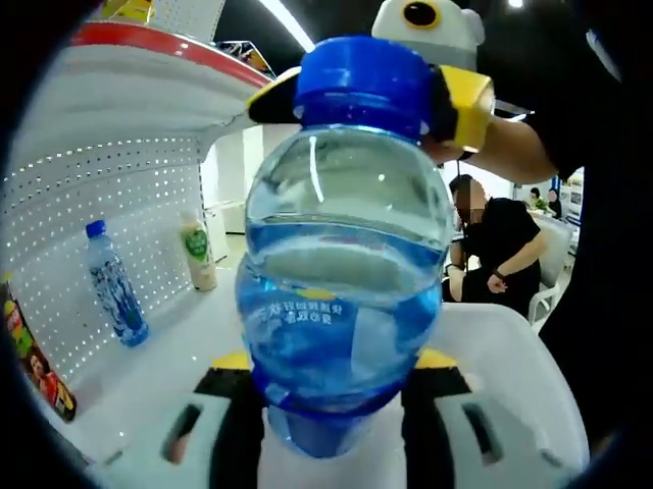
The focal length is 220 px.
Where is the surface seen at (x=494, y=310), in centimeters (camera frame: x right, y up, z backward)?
(21.6, -8.5, -22.0)

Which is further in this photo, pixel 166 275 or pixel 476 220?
pixel 476 220

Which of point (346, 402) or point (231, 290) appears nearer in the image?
point (346, 402)

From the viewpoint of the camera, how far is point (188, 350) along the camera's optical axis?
0.796 ft

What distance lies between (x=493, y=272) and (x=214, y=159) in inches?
184.76

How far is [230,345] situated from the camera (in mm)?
272

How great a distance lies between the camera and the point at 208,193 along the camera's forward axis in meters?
3.669

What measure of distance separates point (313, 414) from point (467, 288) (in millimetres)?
975

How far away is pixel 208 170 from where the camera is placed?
3.580 m

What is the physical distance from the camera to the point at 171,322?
0.294m

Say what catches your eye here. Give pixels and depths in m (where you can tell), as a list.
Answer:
- blue-label bottle [114,285]
- water bottle [343,295]
- pale drink bottle [197,253]: 0.375 m
- white counter [153,367]
- pegboard wall [92,214]

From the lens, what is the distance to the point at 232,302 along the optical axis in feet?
1.254

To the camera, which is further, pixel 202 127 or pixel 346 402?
pixel 202 127

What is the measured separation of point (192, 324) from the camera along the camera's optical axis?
0.987ft

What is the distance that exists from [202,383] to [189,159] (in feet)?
1.744

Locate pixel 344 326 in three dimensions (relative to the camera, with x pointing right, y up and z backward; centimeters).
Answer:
(0.3, -2.1, -5.4)

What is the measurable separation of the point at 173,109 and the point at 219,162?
4389mm

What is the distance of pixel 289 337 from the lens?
0.188ft
